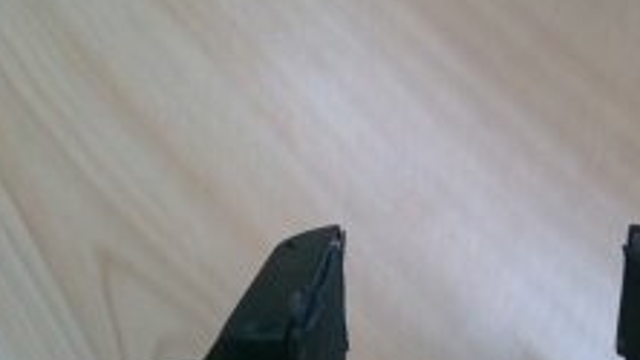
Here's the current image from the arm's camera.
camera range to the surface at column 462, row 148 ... 17 cm
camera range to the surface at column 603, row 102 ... 17 cm
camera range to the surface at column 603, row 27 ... 18 cm
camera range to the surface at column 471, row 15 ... 19 cm
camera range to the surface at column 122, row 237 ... 17 cm
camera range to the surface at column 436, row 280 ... 15 cm
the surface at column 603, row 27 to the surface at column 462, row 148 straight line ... 6 cm
